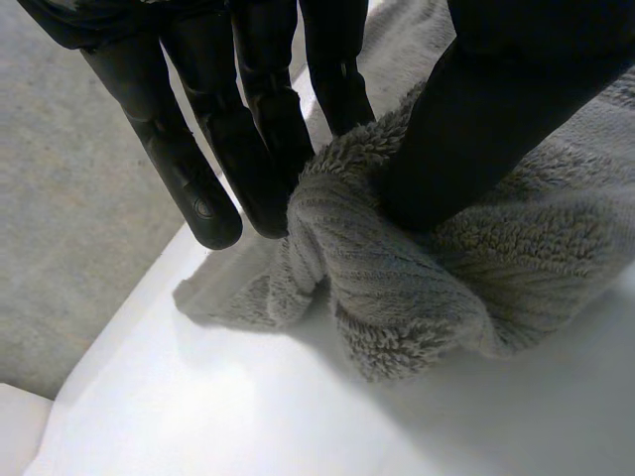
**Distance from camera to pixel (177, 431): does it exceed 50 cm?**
Nope

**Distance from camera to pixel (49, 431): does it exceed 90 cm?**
Nope

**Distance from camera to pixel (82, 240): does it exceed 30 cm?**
Yep

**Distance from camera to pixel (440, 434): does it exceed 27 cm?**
Nope

